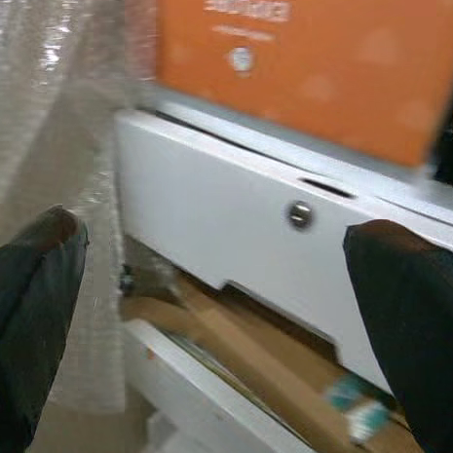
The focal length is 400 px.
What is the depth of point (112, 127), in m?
0.340
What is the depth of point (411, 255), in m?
0.075
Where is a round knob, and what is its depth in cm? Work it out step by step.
Position in the image: (301, 214)
Edge pixels: (290, 205), (310, 225)
Size in the image = √((310 - 290)² + (225 - 205)²) = 28 px
Actual size ≈ 2.0 cm
Depth = focal length · actual size / size in the image = 400 · 2.0 / 28 = 28.6 cm
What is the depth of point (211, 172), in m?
0.319
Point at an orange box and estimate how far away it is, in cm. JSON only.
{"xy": [314, 54], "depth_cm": 24.6}
